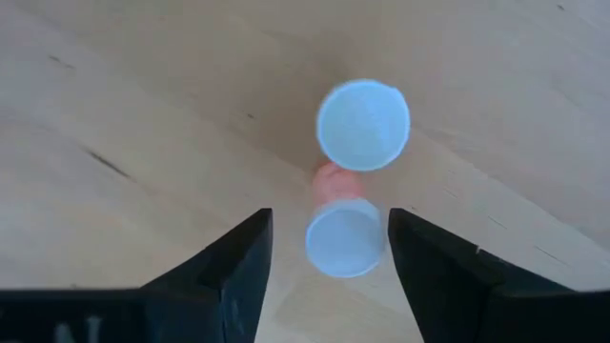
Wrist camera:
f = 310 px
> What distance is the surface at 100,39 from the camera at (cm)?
Approx. 13.9 cm
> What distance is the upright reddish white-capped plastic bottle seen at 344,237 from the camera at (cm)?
Approx. 9.5 cm
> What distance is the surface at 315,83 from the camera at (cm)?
Approx. 13.7 cm
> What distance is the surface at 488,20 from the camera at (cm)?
Approx. 12.3 cm
